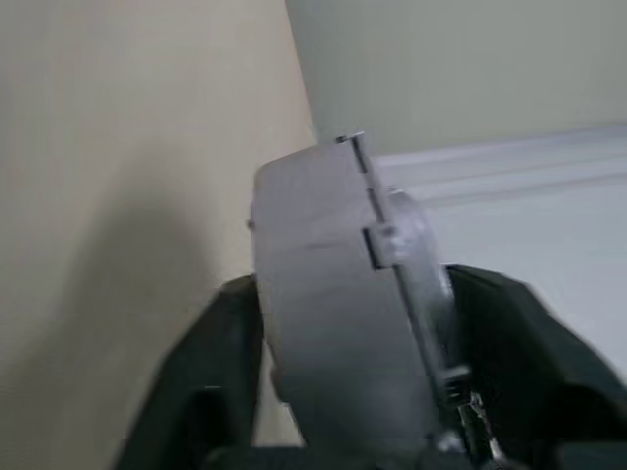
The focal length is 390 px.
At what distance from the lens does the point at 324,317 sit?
7.6cm

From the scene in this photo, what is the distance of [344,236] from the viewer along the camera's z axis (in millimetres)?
76

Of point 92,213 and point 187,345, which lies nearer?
point 187,345

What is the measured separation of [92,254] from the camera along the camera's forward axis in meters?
0.114

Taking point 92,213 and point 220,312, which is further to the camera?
point 92,213

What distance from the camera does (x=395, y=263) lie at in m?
0.074

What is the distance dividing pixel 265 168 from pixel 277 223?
0.85 inches

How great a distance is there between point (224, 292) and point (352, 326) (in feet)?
0.103

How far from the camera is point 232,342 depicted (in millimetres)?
70

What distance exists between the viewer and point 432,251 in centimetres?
8.4

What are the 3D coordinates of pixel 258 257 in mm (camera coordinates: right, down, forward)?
(-12, 4, 80)

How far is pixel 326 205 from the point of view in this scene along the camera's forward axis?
0.084 m

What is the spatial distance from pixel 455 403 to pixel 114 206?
0.114m

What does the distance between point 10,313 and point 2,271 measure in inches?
0.40

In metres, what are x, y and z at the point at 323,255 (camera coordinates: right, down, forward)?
(0.002, 0.004, 0.077)

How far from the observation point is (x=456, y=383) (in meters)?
0.074

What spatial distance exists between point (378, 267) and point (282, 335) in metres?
0.023

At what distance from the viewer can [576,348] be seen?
0.216 feet

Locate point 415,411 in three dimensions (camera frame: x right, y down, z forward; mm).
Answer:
(19, 33, 72)

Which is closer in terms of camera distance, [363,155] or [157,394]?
[157,394]
